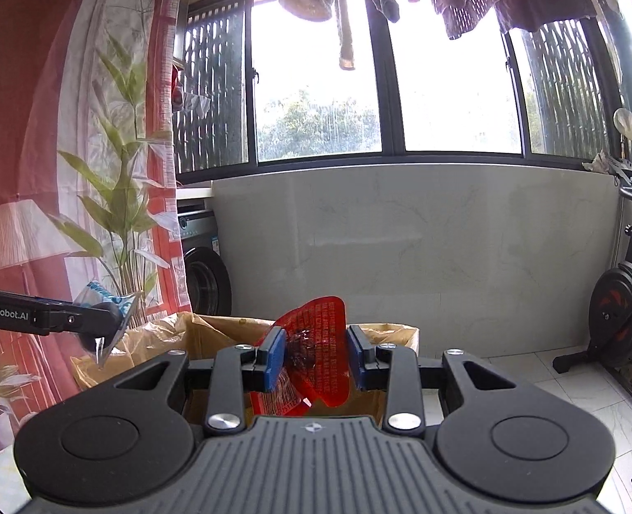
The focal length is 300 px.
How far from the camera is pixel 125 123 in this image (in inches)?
24.09

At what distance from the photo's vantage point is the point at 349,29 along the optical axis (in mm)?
963

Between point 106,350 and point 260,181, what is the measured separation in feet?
4.424

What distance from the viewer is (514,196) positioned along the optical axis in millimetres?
1213

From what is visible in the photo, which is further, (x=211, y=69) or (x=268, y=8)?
(x=211, y=69)

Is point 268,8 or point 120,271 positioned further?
point 268,8

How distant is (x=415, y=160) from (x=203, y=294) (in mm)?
1193

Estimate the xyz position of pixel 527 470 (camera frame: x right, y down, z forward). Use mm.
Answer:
(38, 38, 35)

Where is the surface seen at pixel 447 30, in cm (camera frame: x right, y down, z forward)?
(54.7, -94.1, 93.4)

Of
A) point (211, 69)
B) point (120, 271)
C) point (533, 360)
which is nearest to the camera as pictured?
point (120, 271)

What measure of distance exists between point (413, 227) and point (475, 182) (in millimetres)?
365

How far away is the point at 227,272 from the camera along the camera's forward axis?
144.6 centimetres

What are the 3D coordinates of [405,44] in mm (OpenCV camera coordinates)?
(476, -1124, 1294)

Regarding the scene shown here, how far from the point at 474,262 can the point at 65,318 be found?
147.8 centimetres

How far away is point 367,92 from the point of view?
4.590 ft

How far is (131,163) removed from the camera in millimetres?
644

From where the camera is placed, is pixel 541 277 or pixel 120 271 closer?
pixel 120 271

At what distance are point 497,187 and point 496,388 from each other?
4.747 ft

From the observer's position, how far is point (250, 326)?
1.173 ft

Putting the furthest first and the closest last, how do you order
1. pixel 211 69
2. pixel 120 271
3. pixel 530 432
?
pixel 211 69 → pixel 120 271 → pixel 530 432

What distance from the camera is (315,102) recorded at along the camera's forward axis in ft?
4.785

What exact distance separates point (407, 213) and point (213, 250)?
35.21 inches

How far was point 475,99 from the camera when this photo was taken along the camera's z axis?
50.76 inches
